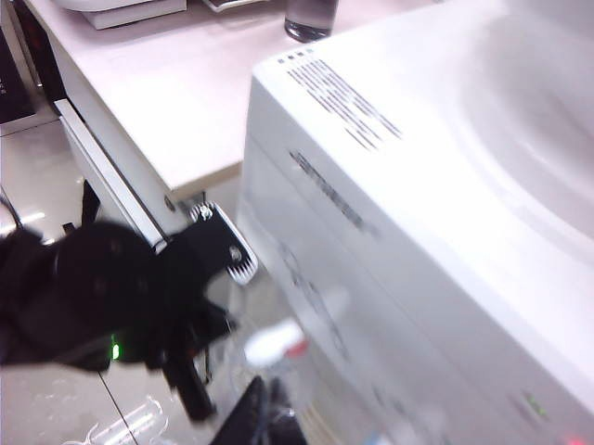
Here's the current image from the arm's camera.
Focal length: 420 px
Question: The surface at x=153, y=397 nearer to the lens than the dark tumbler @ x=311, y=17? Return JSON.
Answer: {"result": false}

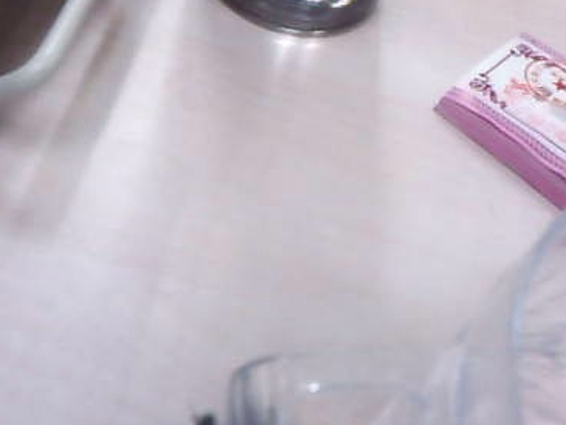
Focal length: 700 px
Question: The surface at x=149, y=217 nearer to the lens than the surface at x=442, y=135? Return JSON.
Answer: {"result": true}

